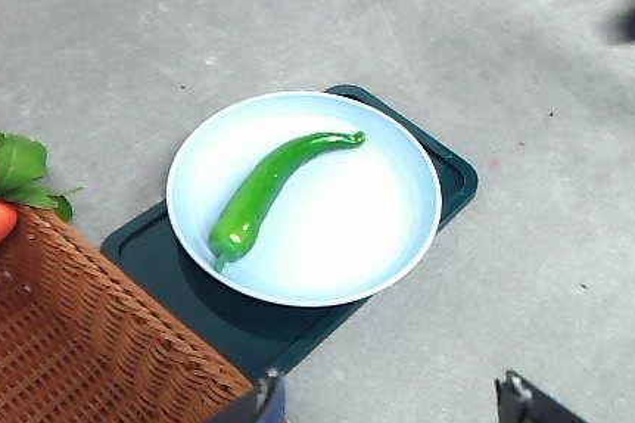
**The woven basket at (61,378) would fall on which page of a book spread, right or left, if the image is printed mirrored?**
Right

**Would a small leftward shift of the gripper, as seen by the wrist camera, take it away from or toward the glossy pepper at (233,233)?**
Toward

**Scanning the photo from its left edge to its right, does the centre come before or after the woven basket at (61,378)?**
After

